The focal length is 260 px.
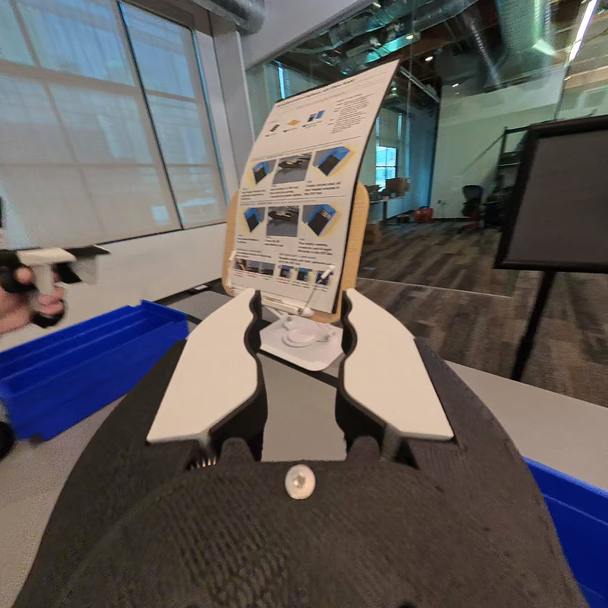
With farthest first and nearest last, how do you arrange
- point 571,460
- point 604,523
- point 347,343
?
point 571,460 > point 604,523 > point 347,343

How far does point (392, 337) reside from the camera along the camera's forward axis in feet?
0.307

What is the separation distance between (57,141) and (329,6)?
2625 mm

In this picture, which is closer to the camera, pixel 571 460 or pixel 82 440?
pixel 571 460

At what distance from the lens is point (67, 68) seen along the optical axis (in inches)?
84.93

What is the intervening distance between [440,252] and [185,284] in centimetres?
365.3

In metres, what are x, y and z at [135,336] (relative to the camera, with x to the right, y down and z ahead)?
(-0.439, 0.085, 0.666)

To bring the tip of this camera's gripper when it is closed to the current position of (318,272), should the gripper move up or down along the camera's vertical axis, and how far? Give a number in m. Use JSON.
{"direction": "up", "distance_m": 0.047}

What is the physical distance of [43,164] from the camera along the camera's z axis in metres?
2.150

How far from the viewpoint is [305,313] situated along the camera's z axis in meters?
0.432

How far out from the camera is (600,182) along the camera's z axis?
523 millimetres

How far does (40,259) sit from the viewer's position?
317 millimetres

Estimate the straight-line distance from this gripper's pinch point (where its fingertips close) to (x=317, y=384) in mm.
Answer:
359

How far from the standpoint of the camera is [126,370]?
483mm

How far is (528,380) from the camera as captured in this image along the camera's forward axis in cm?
136.9

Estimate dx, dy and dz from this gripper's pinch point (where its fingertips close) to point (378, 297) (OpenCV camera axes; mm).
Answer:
(749, -58, 2400)

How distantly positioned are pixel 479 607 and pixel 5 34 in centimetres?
355.0

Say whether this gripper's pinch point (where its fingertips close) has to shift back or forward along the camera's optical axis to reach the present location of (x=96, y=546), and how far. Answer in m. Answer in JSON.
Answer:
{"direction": "back", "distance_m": 0.102}

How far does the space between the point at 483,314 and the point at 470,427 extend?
7.987ft

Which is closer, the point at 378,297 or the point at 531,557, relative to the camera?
the point at 531,557

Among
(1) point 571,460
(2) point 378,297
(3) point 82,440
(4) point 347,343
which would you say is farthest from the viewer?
(2) point 378,297

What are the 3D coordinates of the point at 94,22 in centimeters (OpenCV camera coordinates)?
(-183.5, -247.0, 223.5)

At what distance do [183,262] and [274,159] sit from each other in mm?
3000

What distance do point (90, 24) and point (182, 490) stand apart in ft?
12.332

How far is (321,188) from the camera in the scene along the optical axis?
42.2 cm

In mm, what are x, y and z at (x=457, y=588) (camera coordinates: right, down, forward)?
(23, 43, 38)
